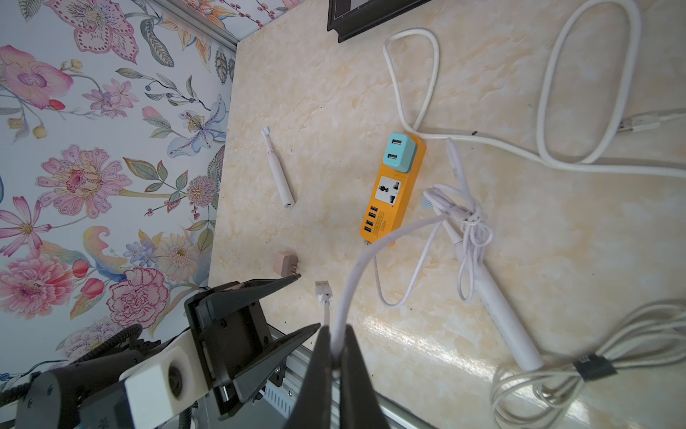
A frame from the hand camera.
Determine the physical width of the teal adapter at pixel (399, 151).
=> about 1.7 in
